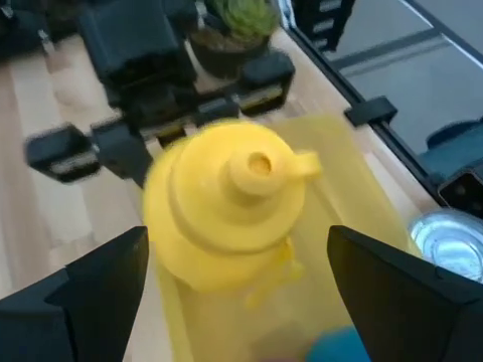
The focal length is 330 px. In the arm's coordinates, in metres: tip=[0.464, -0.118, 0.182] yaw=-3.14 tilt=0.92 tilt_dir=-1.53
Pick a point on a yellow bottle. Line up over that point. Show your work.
Yellow bottle: at (224, 190)
Spot straight below the gripper: (244, 240)
Error right in the picture: about -0.006 m
Error up in the picture: about 0.010 m
Picture right, in the arm's axes = (cos(yaw), sin(yaw)) = (cos(-3.14), sin(-3.14)) = (-1.000, -0.002)
Picture up, in the arm's axes = (-sin(yaw), cos(yaw)) = (0.002, -1.000)
Move = error right * picture right + error up * picture up = -0.006 * (-1.000, -0.002) + 0.010 * (0.002, -1.000) = (0.006, -0.010) m
Goal = tip + move = (0.464, -0.118) + (0.006, -0.010) = (0.470, -0.128) m
Distance to move = sqrt(0.006^2 + (-0.010)^2) = 0.012 m
Lined up before moving (within 0.02 m)? 0.012 < 0.02, so yes
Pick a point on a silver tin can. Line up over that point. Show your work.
Silver tin can: at (461, 244)
Spot straight below the gripper: (244, 240)
Error right in the picture: about 0.186 m
Error up in the picture: about 0.060 m
Picture right, in the arm's axes = (cos(yaw), sin(yaw)) = (cos(-3.14), sin(-3.14)) = (-1.000, -0.002)
Picture up, in the arm's axes = (-sin(yaw), cos(yaw)) = (0.002, -1.000)
Move = error right * picture right + error up * picture up = 0.186 * (-1.000, -0.002) + 0.060 * (0.002, -1.000) = (-0.186, -0.060) m
Goal = tip + move = (0.464, -0.118) + (-0.186, -0.060) = (0.278, -0.178) m
Distance to move = sqrt((-0.186)^2 + (-0.060)^2) = 0.195 m
Lined up before moving (within 0.02 m)? 0.195 >= 0.02, so no
